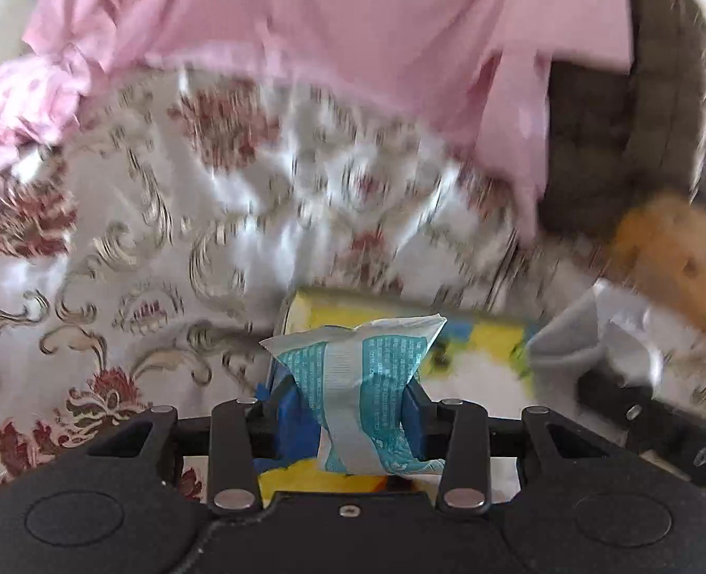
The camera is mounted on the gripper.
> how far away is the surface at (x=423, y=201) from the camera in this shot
47.6cm from the camera.
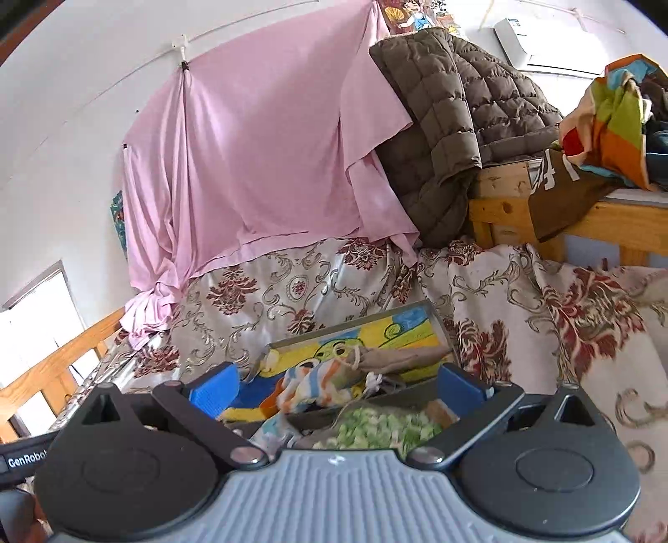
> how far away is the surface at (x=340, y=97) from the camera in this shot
92.2cm from the camera.
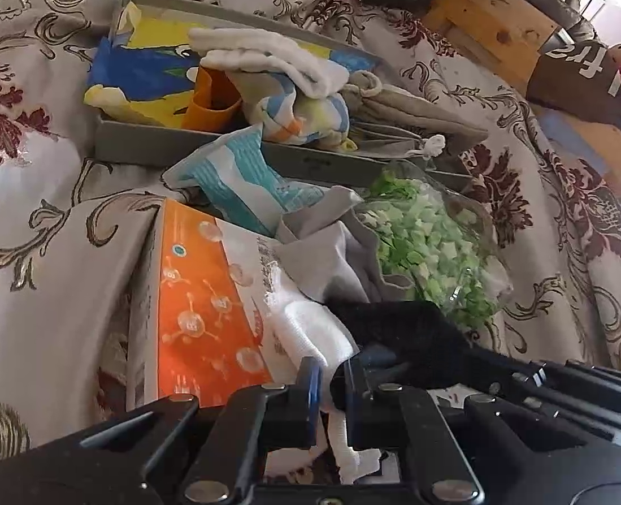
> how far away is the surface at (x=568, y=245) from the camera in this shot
41.5cm from the camera.
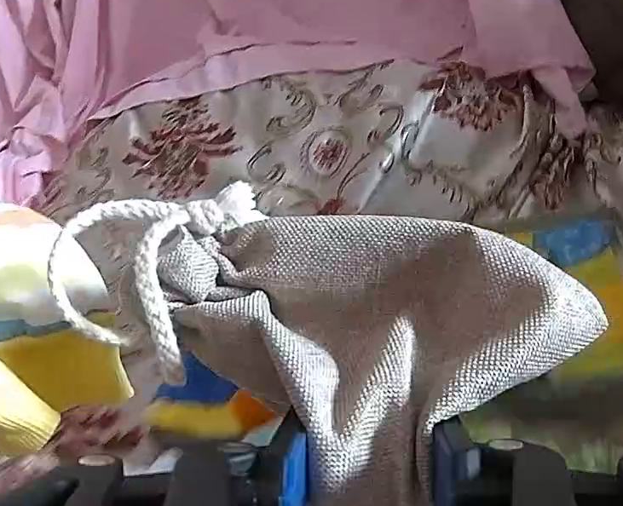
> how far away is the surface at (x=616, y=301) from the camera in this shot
44.1cm from the camera.
